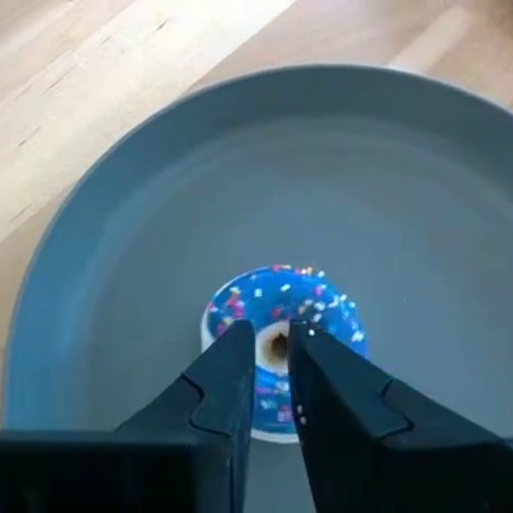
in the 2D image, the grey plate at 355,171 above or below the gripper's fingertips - Above.
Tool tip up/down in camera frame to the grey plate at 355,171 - Up.
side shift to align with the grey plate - Right 4 centimeters.
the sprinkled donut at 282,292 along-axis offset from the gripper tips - 2 centimeters.
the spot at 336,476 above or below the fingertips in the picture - Below.
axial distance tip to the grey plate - 7 centimeters.
